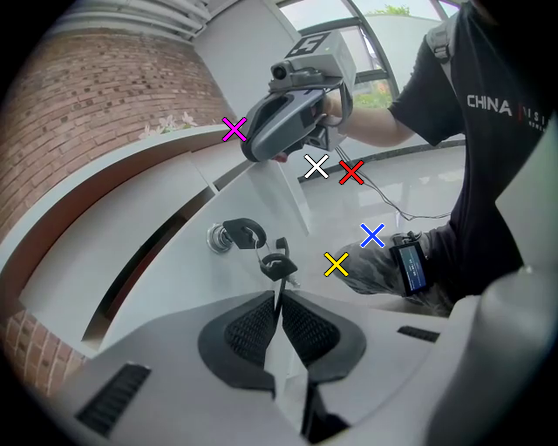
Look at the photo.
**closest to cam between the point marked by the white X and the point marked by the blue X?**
The point marked by the blue X is closer.

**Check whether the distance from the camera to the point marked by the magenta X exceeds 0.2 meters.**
Yes

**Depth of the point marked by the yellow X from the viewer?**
Roughly 0.365 meters.

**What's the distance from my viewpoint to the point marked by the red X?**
1.427 meters from the camera.

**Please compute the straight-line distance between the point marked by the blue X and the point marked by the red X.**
Around 1.045 meters.

